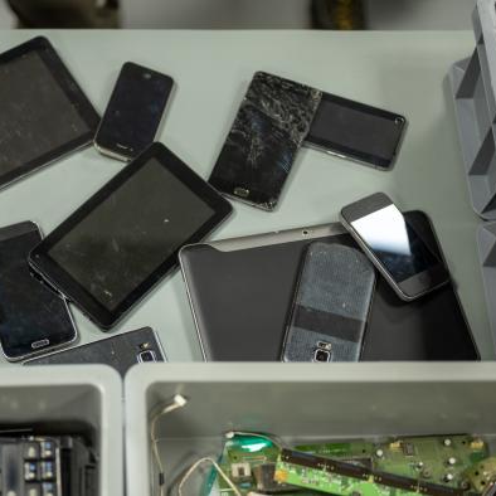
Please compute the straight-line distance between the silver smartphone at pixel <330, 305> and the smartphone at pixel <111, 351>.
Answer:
0.23 m
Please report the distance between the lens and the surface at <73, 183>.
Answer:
1.63 m
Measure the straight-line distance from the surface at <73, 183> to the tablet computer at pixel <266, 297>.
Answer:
0.24 m
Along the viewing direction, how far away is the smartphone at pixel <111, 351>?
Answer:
1.54 m
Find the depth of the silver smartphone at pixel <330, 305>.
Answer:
1.53 m
